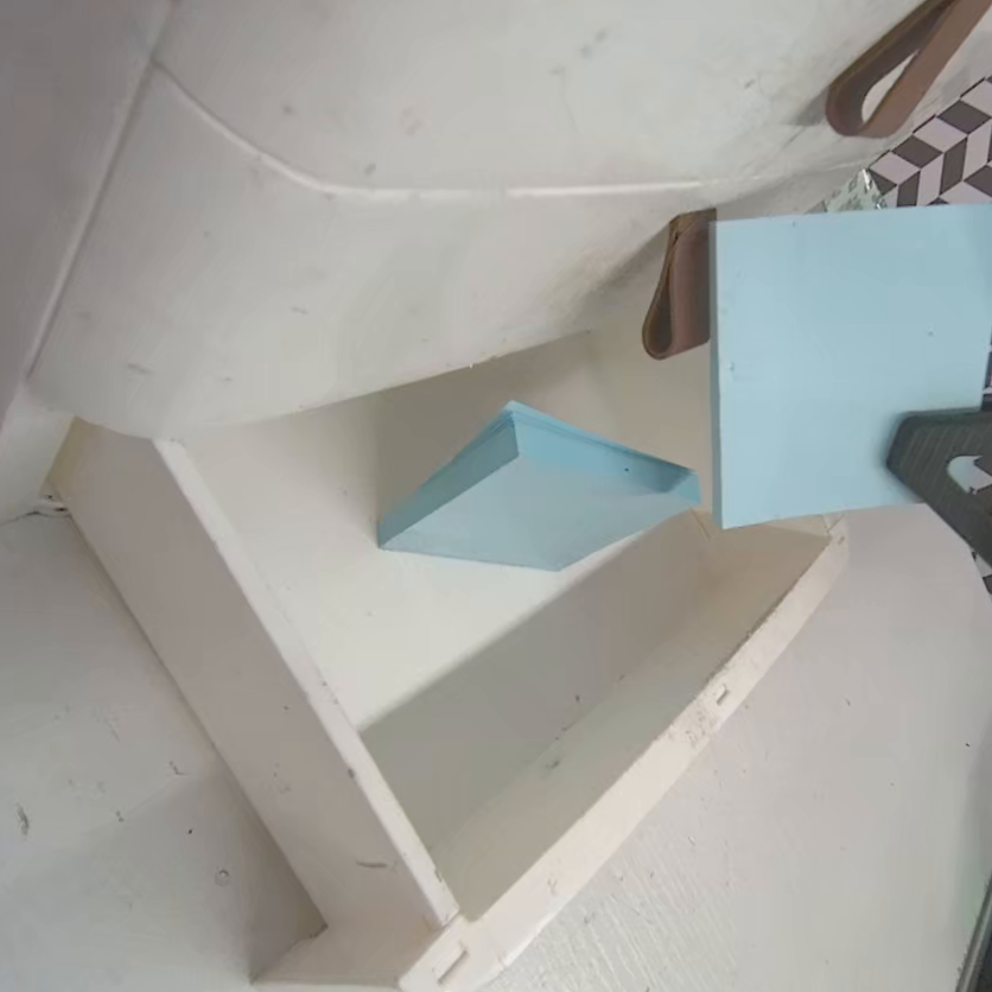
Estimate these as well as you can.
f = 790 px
[request] width of the pale blue sticky note at [850, 297]? Use inches. Format: JSON
[reply] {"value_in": 3.1}
[request] What depth does the camera see the pale blue sticky note at [850, 297] at? Use inches. Format: JSON
[reply] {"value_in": 8.6}
